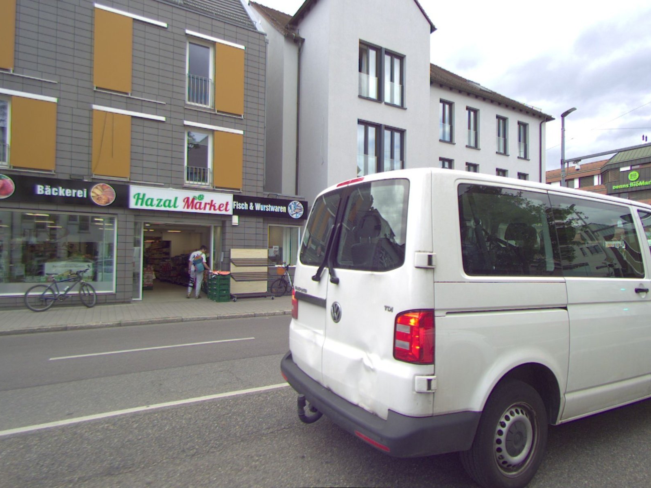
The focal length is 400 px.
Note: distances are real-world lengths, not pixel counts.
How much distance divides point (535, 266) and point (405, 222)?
101cm

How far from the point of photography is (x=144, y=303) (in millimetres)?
11161

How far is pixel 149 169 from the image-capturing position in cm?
1234

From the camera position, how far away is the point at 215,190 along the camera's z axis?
1313 centimetres

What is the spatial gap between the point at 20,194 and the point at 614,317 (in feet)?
42.4

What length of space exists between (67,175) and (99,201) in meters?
0.99

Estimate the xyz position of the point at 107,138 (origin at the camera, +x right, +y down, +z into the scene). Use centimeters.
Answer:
(-623, -292, 1180)

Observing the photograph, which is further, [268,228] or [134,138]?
[268,228]

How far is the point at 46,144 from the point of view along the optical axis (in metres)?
11.1

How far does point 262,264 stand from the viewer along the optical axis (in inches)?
546

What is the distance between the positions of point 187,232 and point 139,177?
32.1ft

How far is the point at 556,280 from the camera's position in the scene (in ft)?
8.60

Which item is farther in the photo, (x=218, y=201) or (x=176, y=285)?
(x=176, y=285)

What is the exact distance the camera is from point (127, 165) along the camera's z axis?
1207 centimetres

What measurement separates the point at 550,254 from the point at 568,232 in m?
1.18

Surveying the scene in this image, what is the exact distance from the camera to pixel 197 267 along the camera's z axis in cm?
1336

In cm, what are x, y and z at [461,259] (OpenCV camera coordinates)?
(82, 9, 238)

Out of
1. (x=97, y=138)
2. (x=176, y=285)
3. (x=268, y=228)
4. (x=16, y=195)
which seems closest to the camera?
(x=16, y=195)

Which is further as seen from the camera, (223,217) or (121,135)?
(223,217)

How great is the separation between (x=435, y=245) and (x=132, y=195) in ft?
38.4

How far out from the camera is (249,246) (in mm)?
13630

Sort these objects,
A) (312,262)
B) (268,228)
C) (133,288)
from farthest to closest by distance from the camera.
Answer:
(268,228), (133,288), (312,262)

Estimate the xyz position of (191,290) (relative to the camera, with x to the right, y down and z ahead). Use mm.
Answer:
(-4686, 1553, 14185)
